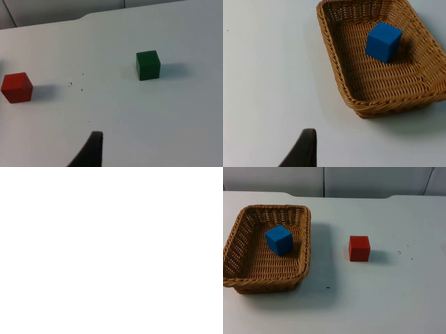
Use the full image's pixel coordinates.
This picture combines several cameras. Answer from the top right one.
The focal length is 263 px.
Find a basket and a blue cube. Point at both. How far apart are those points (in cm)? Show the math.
Basket: at (331, 53), depth: about 46.7 cm
Blue cube: at (383, 41), depth: about 49.0 cm
Gap in the image plane: about 9.8 cm
Depth gap = 49.0 - 46.7 = 2.3 cm
Distance = sqrt(gap in the image plane^2 + depth gap^2) = sqrt(9.8^2 + 2.3^2) = 10.1 cm
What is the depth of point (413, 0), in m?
0.690
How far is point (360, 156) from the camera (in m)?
0.411
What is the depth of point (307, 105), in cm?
47.3
